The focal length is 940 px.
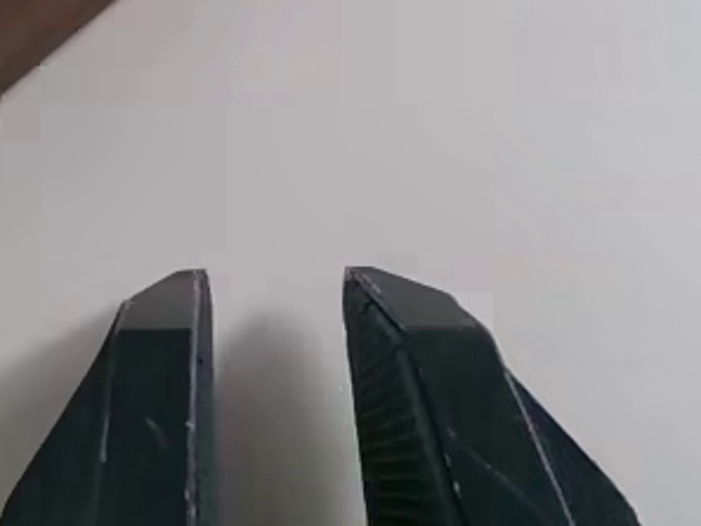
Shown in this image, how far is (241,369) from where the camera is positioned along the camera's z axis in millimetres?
112

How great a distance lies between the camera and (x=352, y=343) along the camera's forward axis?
0.324ft

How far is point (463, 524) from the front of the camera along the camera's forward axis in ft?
0.217

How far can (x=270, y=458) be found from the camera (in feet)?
0.344

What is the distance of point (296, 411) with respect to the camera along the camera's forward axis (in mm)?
109

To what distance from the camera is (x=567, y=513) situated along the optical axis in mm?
69

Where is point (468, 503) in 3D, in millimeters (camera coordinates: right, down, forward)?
(8, 17, 67)

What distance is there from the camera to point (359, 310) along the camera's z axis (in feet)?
0.316

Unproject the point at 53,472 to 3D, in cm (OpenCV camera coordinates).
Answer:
(-2.1, 1.5, 6.6)

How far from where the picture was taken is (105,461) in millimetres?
66

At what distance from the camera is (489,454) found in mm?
71
